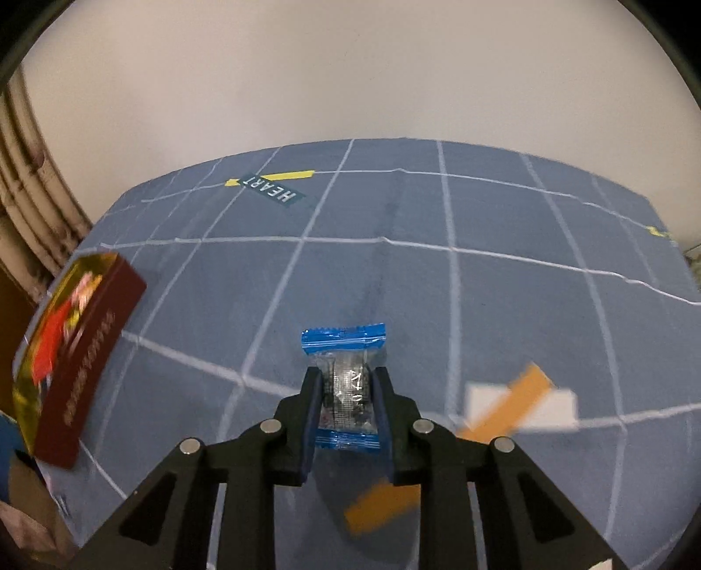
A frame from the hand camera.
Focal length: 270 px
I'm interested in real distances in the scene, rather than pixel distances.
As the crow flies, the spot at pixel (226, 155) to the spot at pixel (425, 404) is 52 centimeters.
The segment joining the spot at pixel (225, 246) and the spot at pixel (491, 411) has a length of 26 centimeters.
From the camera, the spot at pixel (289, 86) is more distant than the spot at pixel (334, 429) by 19 centimeters.
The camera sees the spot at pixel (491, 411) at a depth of 12 centimeters.
